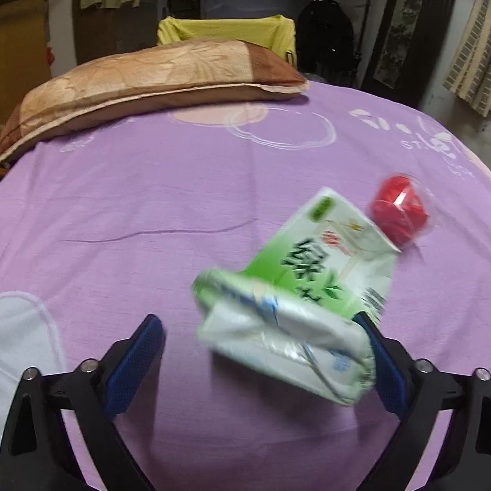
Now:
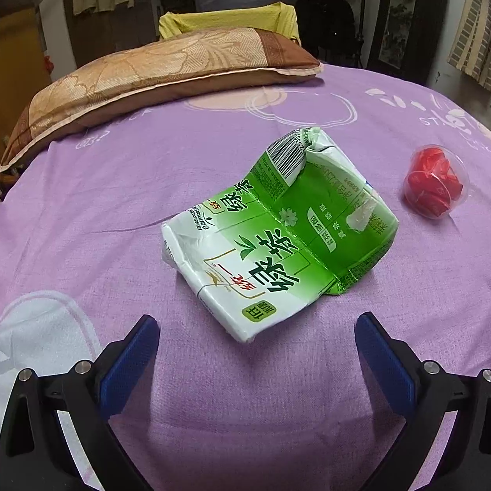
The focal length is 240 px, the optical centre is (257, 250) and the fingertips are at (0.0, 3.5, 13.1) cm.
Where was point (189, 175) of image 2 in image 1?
[157, 192]
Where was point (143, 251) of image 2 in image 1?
[106, 265]
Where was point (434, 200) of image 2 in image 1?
[396, 230]
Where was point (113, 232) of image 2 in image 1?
[83, 242]
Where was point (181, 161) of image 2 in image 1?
[153, 176]
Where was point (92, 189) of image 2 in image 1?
[70, 196]
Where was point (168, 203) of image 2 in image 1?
[134, 220]
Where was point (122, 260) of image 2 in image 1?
[88, 271]
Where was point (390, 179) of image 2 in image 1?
[356, 205]
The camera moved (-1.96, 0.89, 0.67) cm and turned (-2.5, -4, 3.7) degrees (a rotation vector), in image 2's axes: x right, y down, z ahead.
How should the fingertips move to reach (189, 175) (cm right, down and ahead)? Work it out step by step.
In image 1: (157, 192)
Lens distortion: too large to triangulate
Depth by eye ≈ 18.3 cm
Right of the camera ≈ -5.5 cm
Down from the camera ≈ -6.1 cm
Offset = (right, down, depth) - fingertips = (-5.5, -6.1, 18.3) - (0.0, 3.5, 13.1) = (-5.5, -9.6, 5.2) cm
Is that point where the fingertips would close? no
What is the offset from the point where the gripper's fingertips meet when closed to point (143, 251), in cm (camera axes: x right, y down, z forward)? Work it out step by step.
In image 1: (106, 265)
Lens distortion: too large to triangulate
Depth by eye ≈ 14.0 cm
Right of the camera ≈ -7.2 cm
Down from the camera ≈ 0.1 cm
Offset = (right, down, depth) - fingertips = (-7.2, 0.1, 14.0) - (0.0, 3.5, 13.1) = (-7.2, -3.4, 0.9) cm
Is that point where the fingertips would close? no
